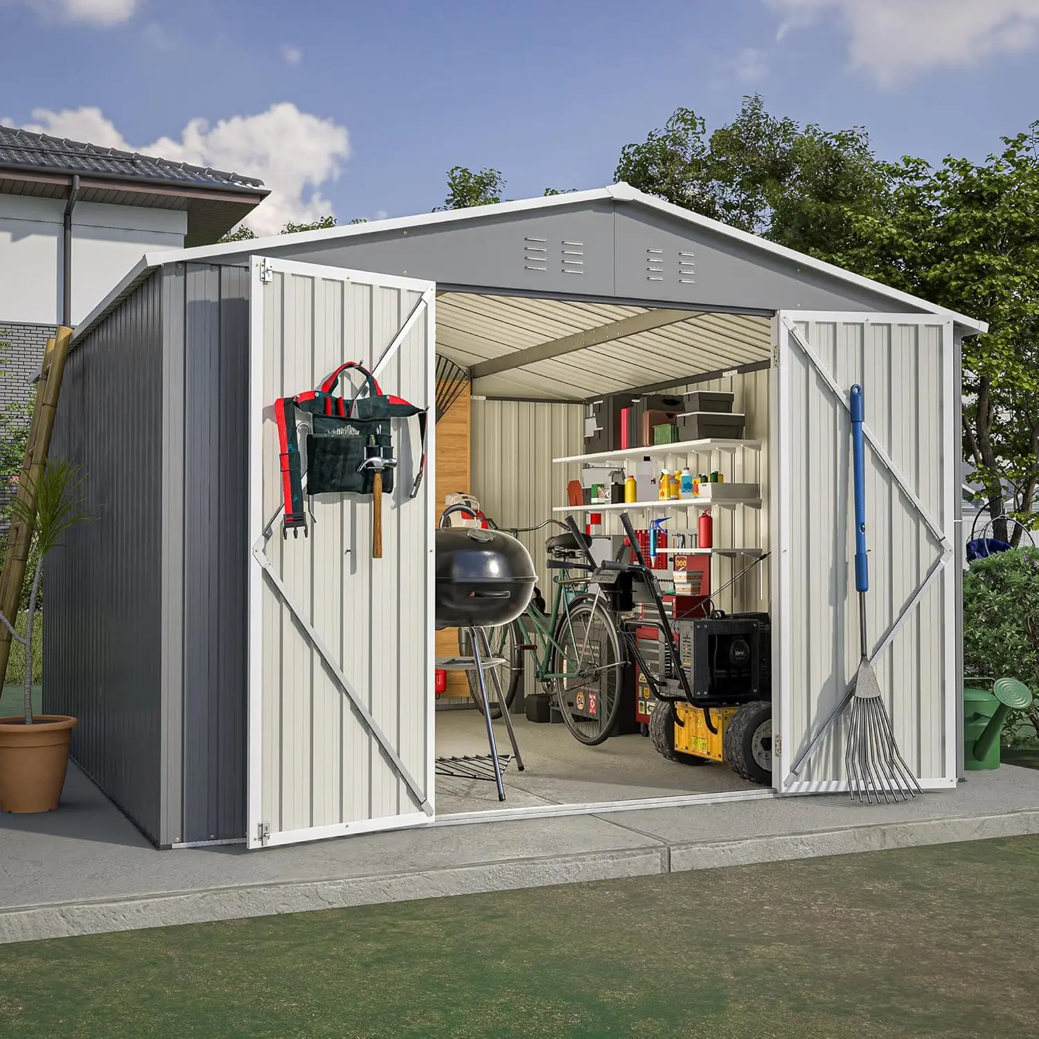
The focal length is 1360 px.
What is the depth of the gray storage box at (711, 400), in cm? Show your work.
Opposite edges: (682, 401), (734, 401)
Physical span ≈ 32.4 cm
Span in pixels = 734 − 682 = 52 px
Distance from the camera = focal length × physical span / span in pixels = 1360 × 32.4 / 52 = 847.4 cm
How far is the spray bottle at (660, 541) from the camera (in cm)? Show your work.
Opposite edges: (659, 518), (658, 568)
Physical span ≈ 34.6 cm
Span in pixels = √((659 − 658)² + (568 − 518)²) = 50 px
Distance from the camera = focal length × physical span / span in pixels = 1360 × 34.6 / 50 = 941.1 cm
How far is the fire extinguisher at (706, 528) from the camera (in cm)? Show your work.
Opposite edges: (705, 509), (705, 548)
Physical span ≈ 25.2 cm
Span in pixels = 548 − 509 = 39 px
Distance from the camera = focal length × physical span / span in pixels = 1360 × 25.2 / 39 = 878.8 cm
